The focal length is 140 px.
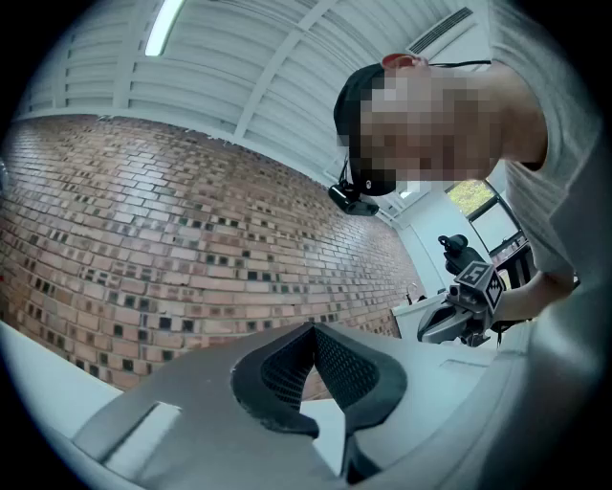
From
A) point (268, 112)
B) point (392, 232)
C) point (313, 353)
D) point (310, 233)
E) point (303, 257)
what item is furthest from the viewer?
point (392, 232)

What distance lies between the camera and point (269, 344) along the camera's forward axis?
0.075 metres

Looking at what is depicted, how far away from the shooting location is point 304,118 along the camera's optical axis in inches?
57.30

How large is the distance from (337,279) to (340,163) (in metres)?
1.743

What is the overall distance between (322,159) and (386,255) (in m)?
1.662

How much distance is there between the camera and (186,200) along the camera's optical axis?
64.9 centimetres

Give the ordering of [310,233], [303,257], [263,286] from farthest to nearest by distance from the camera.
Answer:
[310,233] > [303,257] > [263,286]

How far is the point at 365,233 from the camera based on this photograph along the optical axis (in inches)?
69.48

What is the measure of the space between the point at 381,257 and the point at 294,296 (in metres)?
1.337

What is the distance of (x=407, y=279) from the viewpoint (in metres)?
1.872

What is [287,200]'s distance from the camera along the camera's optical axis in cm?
116.9

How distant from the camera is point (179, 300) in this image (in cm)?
43.4

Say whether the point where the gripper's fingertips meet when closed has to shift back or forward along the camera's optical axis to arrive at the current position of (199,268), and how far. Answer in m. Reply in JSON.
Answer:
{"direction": "forward", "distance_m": 0.434}

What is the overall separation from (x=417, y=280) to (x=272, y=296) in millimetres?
2603

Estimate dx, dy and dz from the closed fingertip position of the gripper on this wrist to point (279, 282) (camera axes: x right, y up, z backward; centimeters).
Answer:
(-15.7, -14.8, -63.4)

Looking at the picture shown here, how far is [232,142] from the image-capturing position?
1198mm

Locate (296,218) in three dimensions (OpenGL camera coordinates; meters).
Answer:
(-0.085, 0.206, -1.112)

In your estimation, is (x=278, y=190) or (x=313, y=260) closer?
(x=313, y=260)

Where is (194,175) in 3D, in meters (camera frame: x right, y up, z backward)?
(-0.744, 0.457, -0.751)

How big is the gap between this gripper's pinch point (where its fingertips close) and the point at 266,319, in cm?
60.4

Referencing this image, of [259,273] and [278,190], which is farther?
[278,190]

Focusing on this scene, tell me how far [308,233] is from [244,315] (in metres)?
0.726

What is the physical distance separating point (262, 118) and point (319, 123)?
72.2 centimetres

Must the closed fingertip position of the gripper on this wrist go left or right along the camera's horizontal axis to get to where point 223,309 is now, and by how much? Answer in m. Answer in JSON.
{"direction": "left", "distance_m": 0.360}

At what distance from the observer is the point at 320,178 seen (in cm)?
182.2

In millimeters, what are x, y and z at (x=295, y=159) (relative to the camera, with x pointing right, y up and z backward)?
(-173, 1246, -1912)

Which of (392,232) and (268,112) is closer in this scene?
(268,112)
